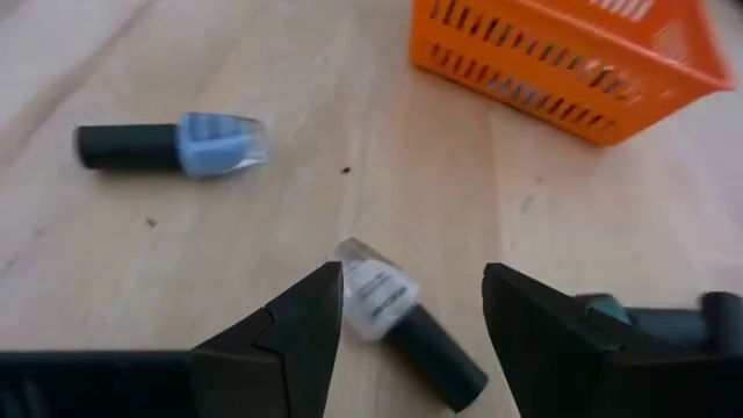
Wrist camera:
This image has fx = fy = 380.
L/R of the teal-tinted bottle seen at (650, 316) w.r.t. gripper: right
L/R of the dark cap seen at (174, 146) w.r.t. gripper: left
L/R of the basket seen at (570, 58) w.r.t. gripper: right
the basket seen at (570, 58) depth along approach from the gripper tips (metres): 0.09
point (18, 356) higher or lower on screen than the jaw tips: lower
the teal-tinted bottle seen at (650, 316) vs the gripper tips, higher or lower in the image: lower
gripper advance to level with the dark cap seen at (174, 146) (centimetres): 4
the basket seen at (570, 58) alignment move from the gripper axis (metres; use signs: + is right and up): (0.08, 0.06)
